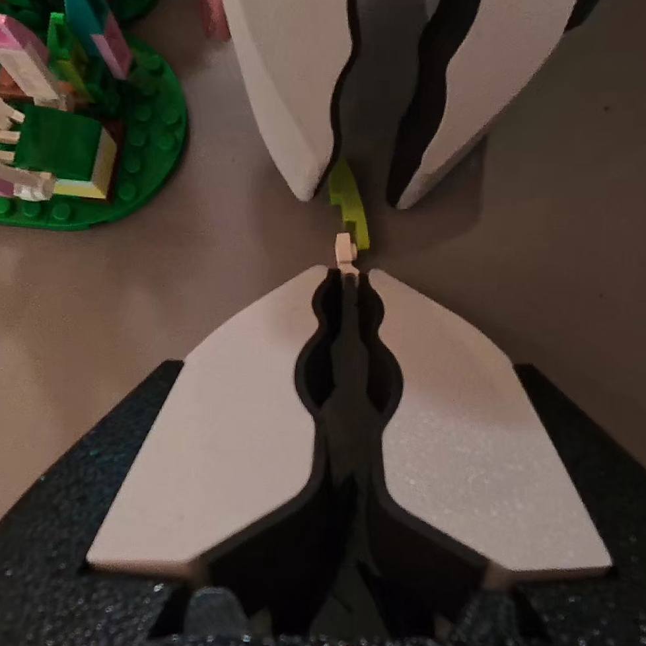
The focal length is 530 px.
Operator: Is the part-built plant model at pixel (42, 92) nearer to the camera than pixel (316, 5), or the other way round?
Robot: pixel (316, 5)
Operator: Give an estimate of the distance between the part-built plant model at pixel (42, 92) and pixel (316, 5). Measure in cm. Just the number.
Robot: 7.5
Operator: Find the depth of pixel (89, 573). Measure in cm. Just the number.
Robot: 6.4
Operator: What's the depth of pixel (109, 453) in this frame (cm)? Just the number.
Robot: 7.9
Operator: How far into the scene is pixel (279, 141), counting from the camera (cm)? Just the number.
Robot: 12.2
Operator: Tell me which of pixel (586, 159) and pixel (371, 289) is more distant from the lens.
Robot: pixel (586, 159)
